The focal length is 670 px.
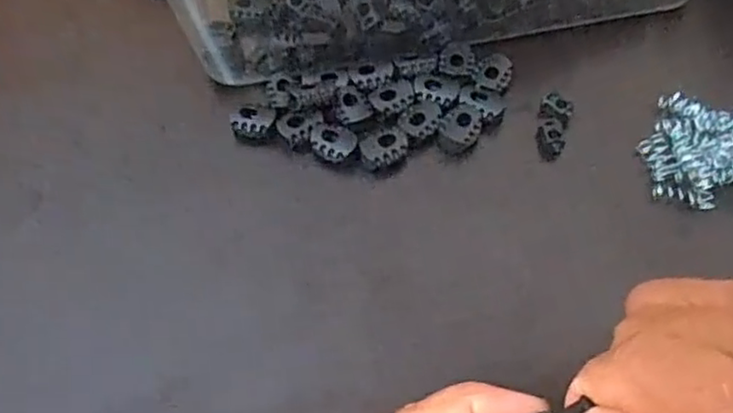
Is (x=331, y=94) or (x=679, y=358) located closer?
(x=679, y=358)

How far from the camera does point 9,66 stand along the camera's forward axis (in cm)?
33.9

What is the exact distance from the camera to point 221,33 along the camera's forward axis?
1.095 ft

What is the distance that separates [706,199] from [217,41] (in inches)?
9.31

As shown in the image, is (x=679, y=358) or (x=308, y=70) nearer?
(x=679, y=358)

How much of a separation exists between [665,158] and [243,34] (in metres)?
0.207

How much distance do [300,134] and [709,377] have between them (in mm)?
199

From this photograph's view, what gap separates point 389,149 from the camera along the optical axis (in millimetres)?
294

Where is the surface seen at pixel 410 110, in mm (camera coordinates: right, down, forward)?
(20, -44, 306)

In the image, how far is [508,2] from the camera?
310mm

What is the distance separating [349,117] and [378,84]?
23 mm

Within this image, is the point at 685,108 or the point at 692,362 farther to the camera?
the point at 685,108

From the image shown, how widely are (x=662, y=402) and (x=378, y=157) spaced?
168 millimetres

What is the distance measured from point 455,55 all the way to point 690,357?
8.03 inches

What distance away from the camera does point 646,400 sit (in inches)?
6.03

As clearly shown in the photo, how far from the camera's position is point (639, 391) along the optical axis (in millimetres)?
155

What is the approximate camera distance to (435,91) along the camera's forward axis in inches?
12.27

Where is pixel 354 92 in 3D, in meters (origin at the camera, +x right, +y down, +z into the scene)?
(-0.006, -0.053, 0.311)

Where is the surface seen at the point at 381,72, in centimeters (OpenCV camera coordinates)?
(0.7, -6.3, 31.7)

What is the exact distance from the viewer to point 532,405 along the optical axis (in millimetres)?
185

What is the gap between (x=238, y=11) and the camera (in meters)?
0.341
